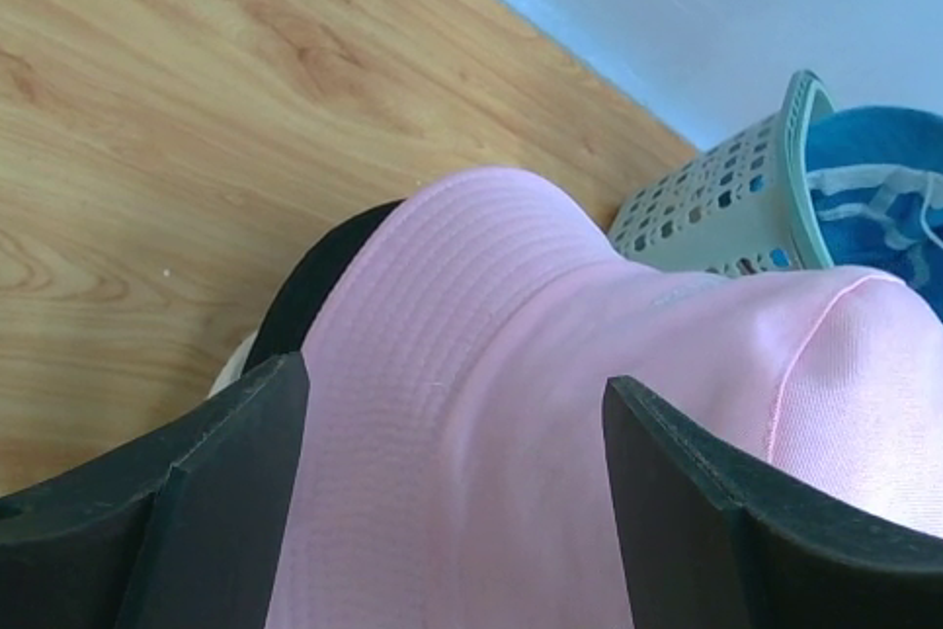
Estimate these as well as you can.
Operator: Measure how far the pink hat near (451,612) is from the gripper's fingertips. Roughly is fine.
Robot: roughly 76 mm
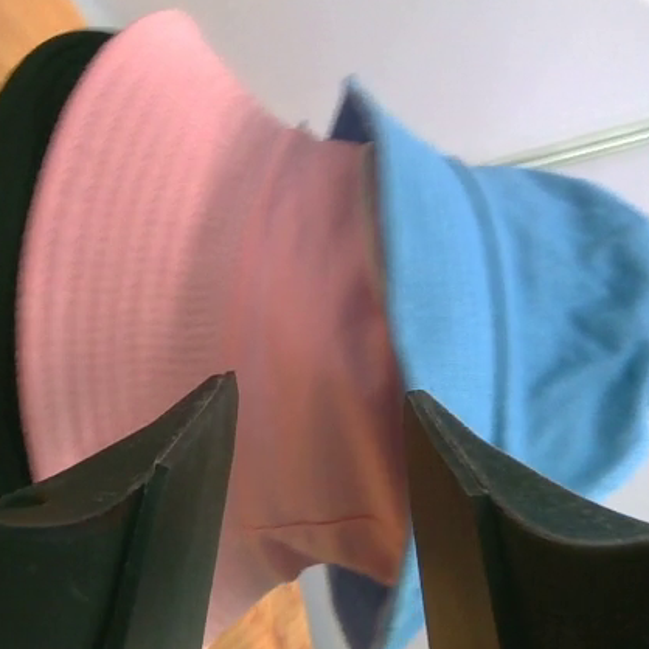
Operator: Measure how far the blue hat near (537,319) is from the gripper's fingertips. Roughly is fine.
Robot: roughly 95 mm
